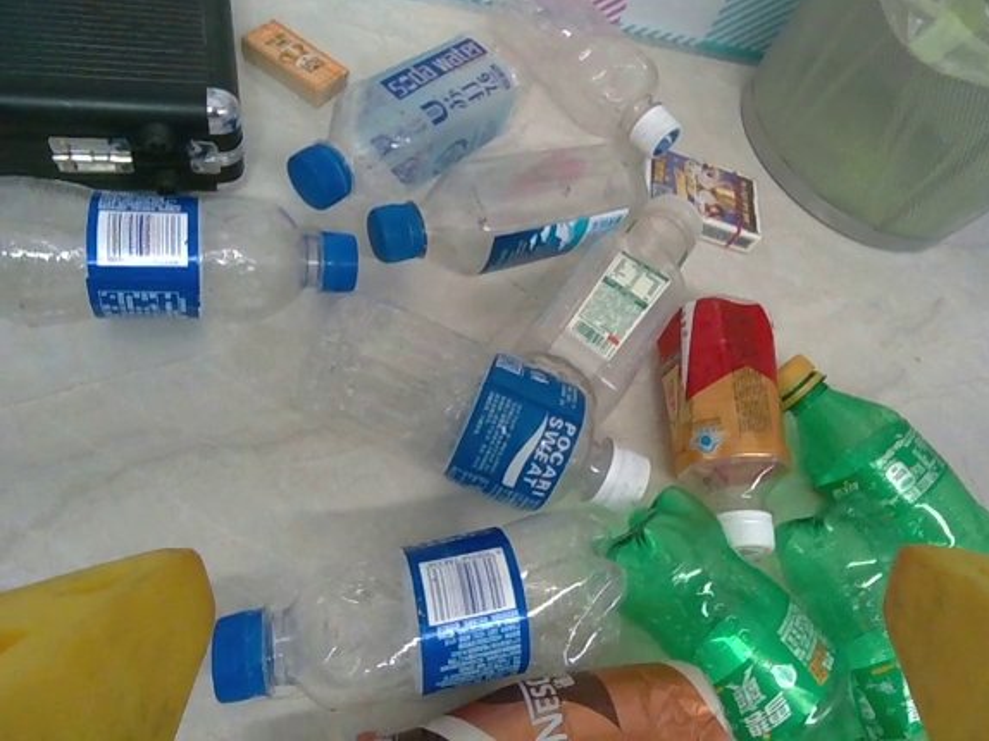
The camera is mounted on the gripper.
In this camera frame, is the black case located at (104, 35) above or below where the gripper is pointing, i.e. should it move up or down? Use a full sentence.
In this camera frame, the fingers aim at the black case located at (104, 35) once they move up.
How far does the brown bottle located at (569, 712) sit from the gripper fingertips (millimetres)? Use a full sentence.
Right now, the brown bottle located at (569, 712) is 184 millimetres from the gripper tips.
need to line the fingers up with the black case located at (104, 35), which way, left or right? Use a full sentence.
In this image, the black case located at (104, 35) sits on the gripper's left.
How far ahead of your fingertips is the black case located at (104, 35), counting only the way the gripper faces (millimetres)? Use a full sentence.
Along the gripper's pointing direction, the black case located at (104, 35) lies ahead of the fingertips by 274 millimetres.
